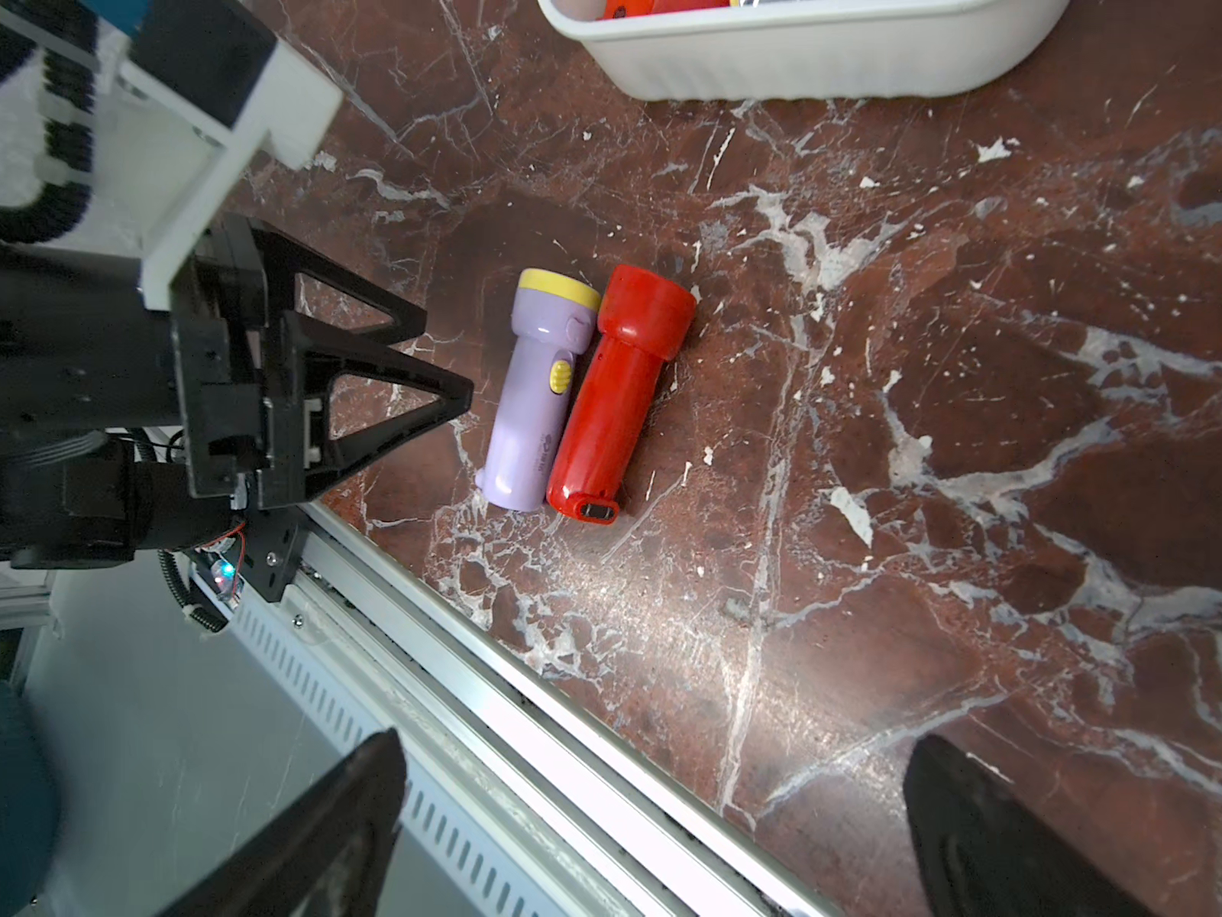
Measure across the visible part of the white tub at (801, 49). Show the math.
True size ≈ 19.2 cm
Opposite edges: (587, 50), (1032, 50)
Size in pixels = 1032 − 587 = 445 px
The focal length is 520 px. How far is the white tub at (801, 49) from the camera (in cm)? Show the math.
Distance from the camera = focal length × true size ÷ size in pixels = 520 × 19.2 ÷ 445 = 22.4 cm
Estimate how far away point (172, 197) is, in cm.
16.7
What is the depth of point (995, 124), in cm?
22.4
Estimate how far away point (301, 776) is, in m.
0.376
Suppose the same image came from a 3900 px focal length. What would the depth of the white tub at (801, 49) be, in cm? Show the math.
Distance from the camera = focal length × true size ÷ size in pixels = 3900 × 19.2 ÷ 445 = 168.3 cm
